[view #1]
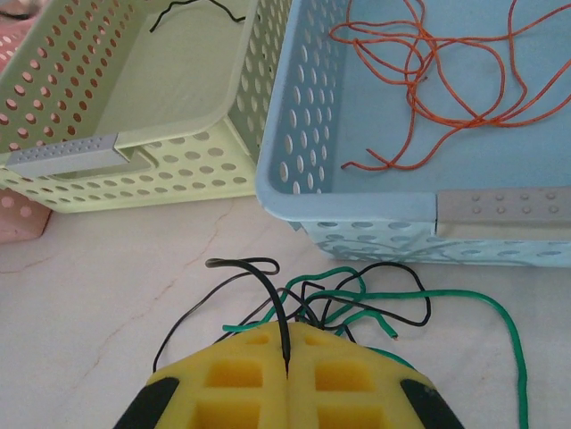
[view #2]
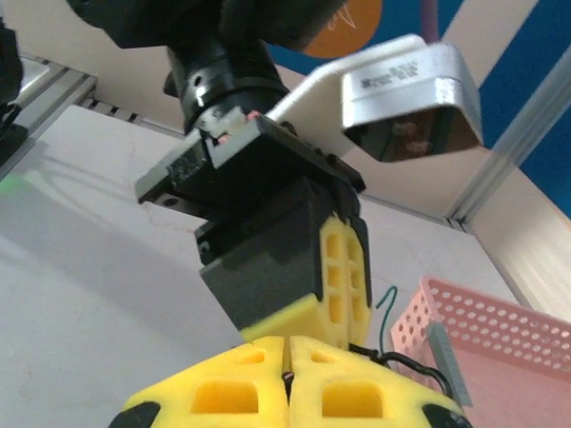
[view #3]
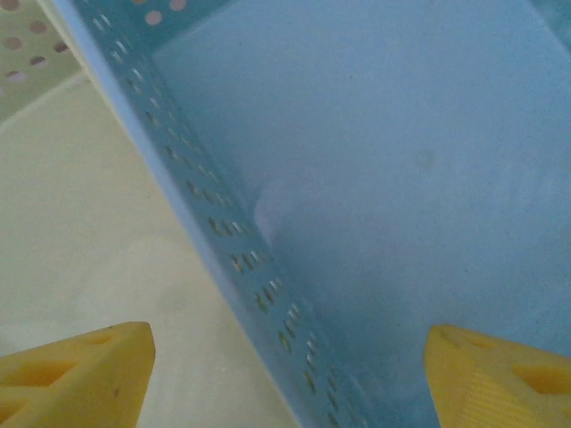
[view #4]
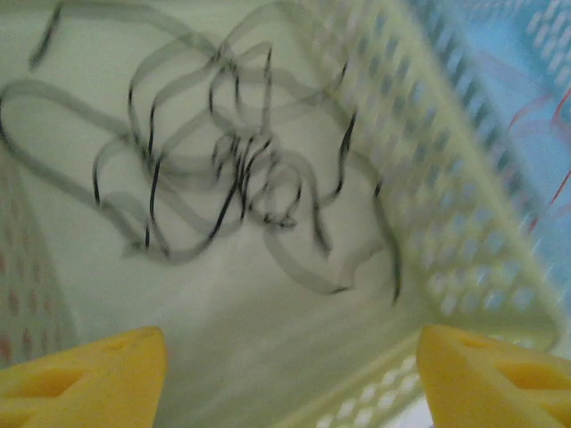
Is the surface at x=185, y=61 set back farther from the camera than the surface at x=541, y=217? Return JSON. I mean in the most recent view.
{"value": true}
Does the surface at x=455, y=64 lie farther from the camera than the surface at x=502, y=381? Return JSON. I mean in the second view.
{"value": false}
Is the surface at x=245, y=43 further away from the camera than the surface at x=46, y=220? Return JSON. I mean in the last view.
{"value": true}
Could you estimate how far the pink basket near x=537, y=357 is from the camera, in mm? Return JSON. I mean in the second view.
{"value_mm": 489}
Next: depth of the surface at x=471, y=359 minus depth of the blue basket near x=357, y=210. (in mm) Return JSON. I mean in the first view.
{"value_mm": 39}
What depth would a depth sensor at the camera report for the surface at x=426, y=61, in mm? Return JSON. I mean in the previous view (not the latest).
{"value_mm": 190}
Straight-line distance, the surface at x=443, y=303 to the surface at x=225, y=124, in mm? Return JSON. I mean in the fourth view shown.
{"value_mm": 174}
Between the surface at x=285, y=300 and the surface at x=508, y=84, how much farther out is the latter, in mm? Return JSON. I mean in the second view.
{"value_mm": 553}
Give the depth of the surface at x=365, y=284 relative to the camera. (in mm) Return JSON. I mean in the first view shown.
{"value_mm": 186}
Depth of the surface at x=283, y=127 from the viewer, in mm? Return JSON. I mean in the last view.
{"value_mm": 229}
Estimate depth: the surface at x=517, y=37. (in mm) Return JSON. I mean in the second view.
{"value_mm": 652}
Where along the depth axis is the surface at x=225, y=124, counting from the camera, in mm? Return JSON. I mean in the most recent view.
{"value_mm": 216}
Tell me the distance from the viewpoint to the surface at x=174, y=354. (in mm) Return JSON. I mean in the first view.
{"value_mm": 204}
